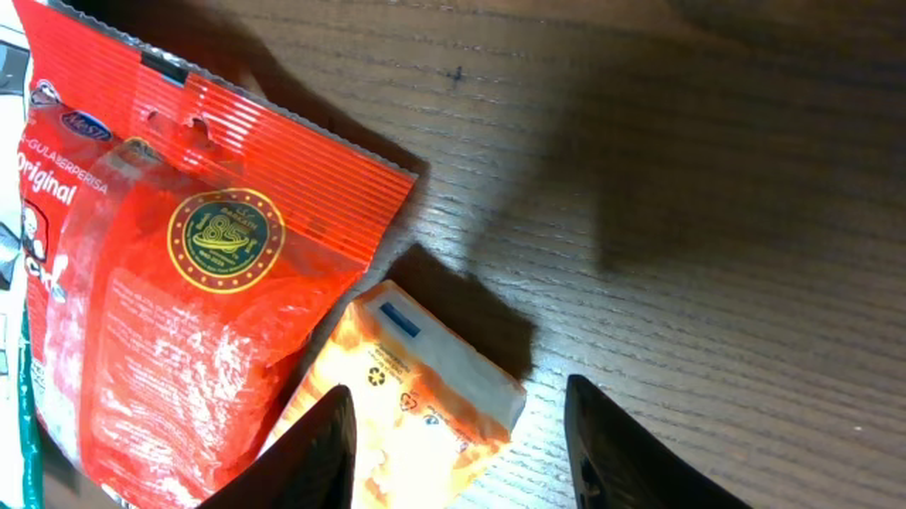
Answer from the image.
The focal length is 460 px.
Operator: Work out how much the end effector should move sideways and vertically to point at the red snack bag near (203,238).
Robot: 6.2 centimeters to the left, then 2.7 centimeters up
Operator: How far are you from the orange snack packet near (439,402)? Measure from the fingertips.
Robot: 1.3 centimeters
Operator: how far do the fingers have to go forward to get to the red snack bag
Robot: 3.4 centimeters
